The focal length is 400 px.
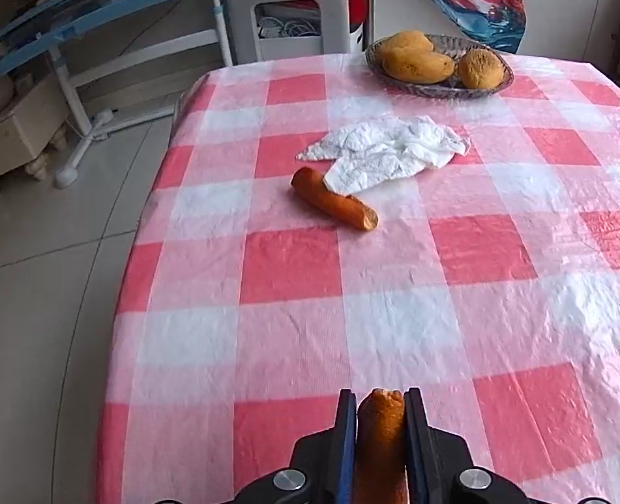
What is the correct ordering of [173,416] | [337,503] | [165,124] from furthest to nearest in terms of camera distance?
[165,124], [173,416], [337,503]

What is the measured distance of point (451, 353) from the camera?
180 mm

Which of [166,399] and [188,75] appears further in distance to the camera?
[188,75]

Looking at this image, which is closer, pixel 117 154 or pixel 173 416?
pixel 173 416

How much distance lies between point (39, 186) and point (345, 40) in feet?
3.679

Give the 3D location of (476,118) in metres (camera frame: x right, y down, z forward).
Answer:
(0.140, -0.120, 0.316)

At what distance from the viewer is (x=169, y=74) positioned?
53.43 inches

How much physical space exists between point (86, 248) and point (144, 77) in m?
0.786

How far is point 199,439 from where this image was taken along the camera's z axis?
0.165 meters

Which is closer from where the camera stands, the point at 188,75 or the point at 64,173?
the point at 64,173

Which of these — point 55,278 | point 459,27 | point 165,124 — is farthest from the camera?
point 165,124

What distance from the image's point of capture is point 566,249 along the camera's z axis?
21.3 cm

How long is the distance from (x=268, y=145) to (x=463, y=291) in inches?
7.51

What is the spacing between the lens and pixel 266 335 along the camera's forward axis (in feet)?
0.653

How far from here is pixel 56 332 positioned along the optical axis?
0.766 meters

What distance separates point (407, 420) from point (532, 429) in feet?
0.311

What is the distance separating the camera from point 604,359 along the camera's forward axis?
161mm

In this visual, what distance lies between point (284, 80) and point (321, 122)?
0.098 m

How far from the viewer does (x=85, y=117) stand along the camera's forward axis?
1.249 metres

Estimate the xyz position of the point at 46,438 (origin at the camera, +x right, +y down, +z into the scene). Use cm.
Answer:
(-53.7, 33.5, 60.2)

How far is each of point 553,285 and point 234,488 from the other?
0.648 feet

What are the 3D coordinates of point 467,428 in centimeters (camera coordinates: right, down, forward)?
(6.7, 7.7, 15.3)

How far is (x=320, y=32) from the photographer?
1037 millimetres
